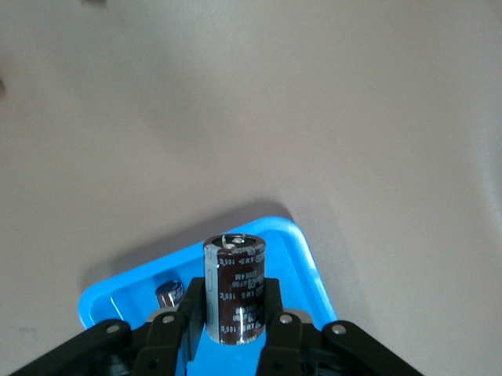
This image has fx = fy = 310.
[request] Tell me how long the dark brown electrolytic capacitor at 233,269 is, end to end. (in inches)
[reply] I'd put the dark brown electrolytic capacitor at 233,269 at 2.0 inches.
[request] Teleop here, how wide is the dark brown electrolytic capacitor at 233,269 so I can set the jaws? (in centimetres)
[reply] I'd estimate 2.7 centimetres.
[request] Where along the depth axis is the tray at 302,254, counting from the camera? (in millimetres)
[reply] About 318 millimetres.
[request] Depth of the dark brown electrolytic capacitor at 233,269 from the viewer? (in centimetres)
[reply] 13.5 centimetres.
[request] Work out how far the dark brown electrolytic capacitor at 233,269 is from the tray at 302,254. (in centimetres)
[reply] It comes to 19.5 centimetres.
